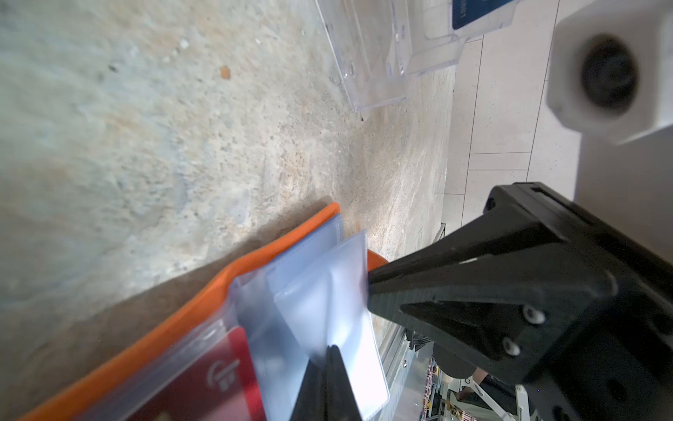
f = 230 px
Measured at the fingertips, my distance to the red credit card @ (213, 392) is 43 mm.
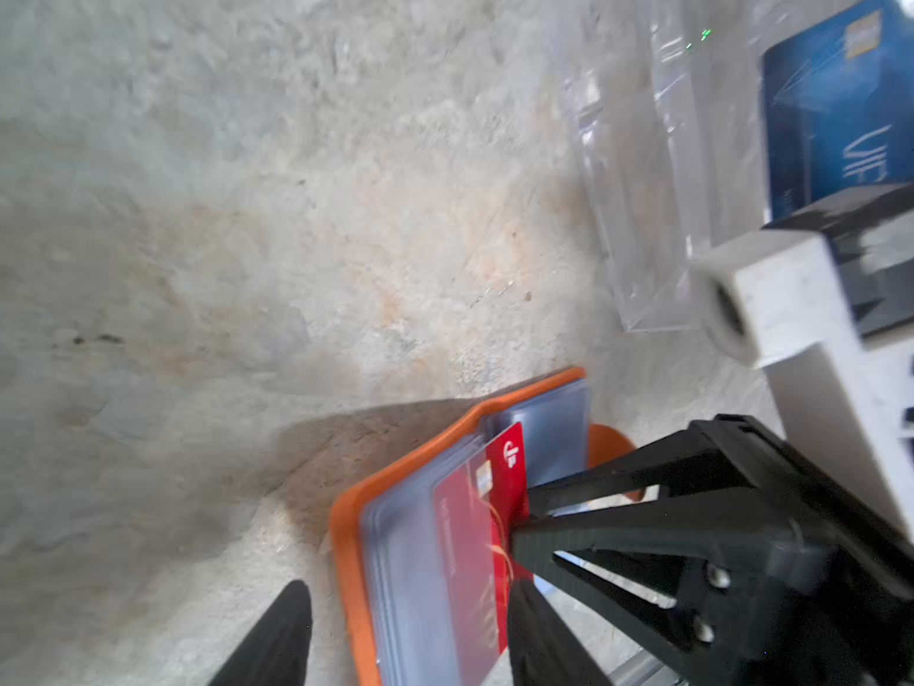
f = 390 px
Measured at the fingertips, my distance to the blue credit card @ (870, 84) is 236 mm.
